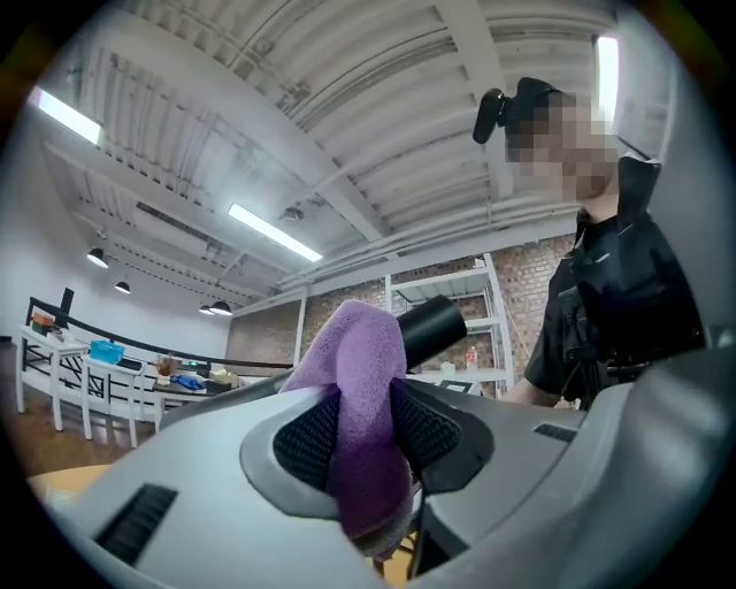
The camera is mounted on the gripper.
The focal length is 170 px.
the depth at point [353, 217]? 177.1 cm
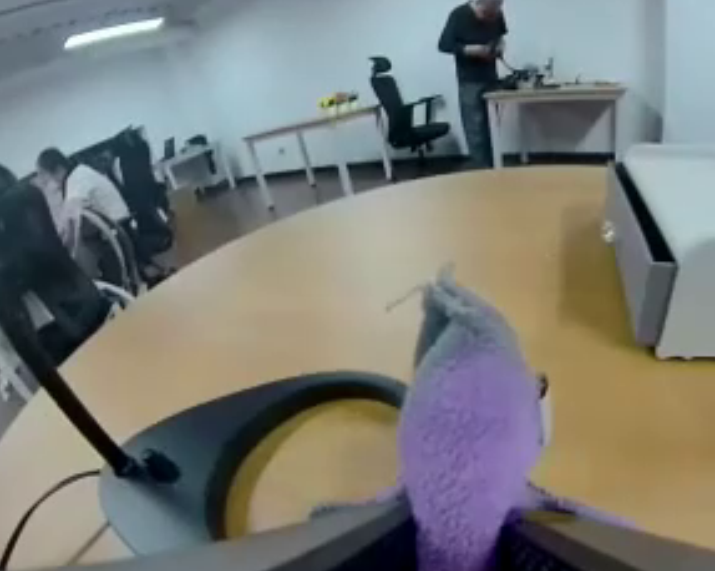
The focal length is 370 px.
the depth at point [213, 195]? 526.0 cm
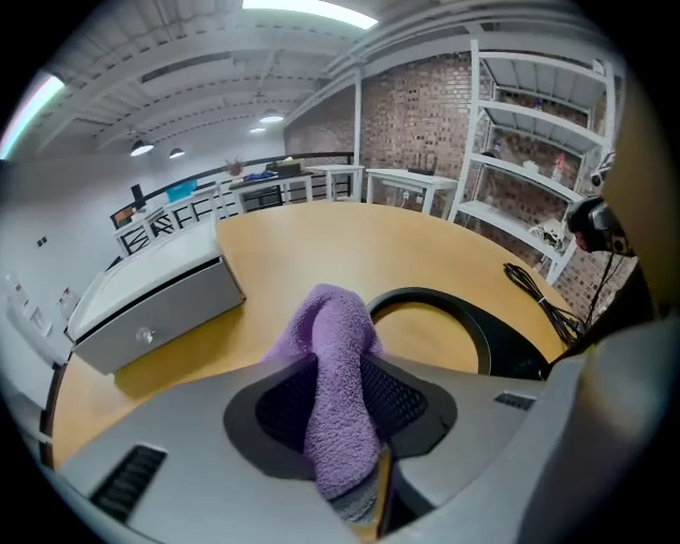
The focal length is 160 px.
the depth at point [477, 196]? 128.9 cm
